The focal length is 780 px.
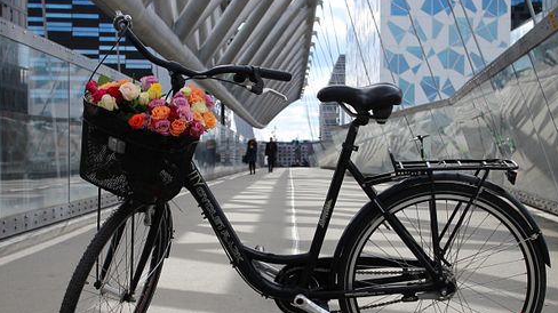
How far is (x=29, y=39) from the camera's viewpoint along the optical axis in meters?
8.16

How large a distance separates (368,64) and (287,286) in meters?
44.9

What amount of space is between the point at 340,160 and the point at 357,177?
0.31 feet

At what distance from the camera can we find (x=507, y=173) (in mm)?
3012

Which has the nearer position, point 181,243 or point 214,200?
point 214,200

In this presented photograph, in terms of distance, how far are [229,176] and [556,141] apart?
24215 mm

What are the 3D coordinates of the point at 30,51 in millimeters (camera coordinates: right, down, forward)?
(-2601, -1095, 8264)

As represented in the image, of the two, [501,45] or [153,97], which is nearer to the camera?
[153,97]

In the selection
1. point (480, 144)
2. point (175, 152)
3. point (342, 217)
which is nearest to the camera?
point (175, 152)

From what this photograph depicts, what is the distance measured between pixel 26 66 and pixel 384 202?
6109 millimetres

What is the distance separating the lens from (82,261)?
9.07 ft

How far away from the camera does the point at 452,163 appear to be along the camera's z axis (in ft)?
9.90

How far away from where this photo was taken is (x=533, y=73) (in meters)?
10.0

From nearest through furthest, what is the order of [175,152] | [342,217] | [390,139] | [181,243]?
[175,152]
[181,243]
[342,217]
[390,139]

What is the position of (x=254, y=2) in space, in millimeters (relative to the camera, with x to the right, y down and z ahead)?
(-621, -3892, 19868)

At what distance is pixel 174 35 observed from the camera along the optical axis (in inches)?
582

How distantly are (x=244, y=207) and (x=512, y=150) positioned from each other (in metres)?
4.22

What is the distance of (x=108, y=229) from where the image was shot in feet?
9.39

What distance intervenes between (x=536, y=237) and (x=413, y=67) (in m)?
43.9

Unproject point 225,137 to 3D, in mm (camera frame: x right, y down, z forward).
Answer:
(-2491, -886, 36869)

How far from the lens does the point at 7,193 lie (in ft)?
24.9

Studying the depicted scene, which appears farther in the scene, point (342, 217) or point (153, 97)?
point (342, 217)

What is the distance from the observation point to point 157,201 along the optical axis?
9.72ft
